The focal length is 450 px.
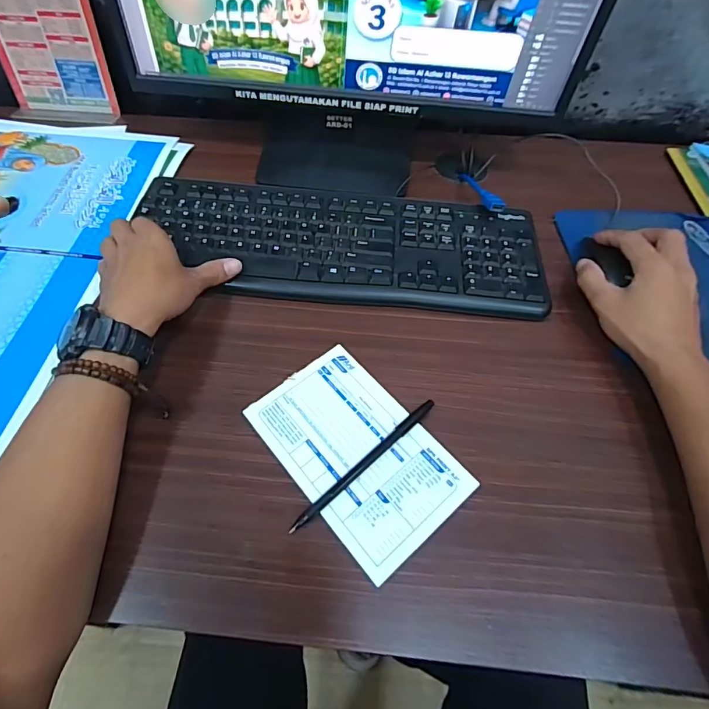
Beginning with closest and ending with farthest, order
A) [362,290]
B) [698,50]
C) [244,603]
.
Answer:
[244,603], [362,290], [698,50]

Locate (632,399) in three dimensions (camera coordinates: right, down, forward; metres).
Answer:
(0.231, 0.035, 0.408)

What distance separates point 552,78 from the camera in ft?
1.529

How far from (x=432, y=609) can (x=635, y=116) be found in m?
0.682

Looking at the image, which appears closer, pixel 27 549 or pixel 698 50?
pixel 27 549

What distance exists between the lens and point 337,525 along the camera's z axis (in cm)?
33.8

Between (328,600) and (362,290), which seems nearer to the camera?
(328,600)

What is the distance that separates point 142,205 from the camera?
47.6cm

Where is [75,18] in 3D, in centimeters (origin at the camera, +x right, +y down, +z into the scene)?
(-35.7, -43.0, 50.6)

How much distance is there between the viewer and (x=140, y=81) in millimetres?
494

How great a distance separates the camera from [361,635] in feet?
1.014

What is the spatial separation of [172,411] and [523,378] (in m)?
0.305

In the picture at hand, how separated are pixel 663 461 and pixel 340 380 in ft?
0.852

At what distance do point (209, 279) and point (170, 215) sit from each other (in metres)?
0.119

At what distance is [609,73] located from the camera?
58.4cm

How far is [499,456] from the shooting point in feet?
1.248

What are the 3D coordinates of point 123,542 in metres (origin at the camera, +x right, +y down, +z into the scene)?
(-0.165, 0.130, 0.315)

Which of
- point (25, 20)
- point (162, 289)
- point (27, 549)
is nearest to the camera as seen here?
point (27, 549)

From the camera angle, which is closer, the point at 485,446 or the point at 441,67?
the point at 485,446

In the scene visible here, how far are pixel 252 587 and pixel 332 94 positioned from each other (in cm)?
49.0

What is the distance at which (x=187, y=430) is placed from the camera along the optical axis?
36.3cm

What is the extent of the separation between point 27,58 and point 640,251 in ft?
2.551

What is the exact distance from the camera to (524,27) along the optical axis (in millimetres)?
427
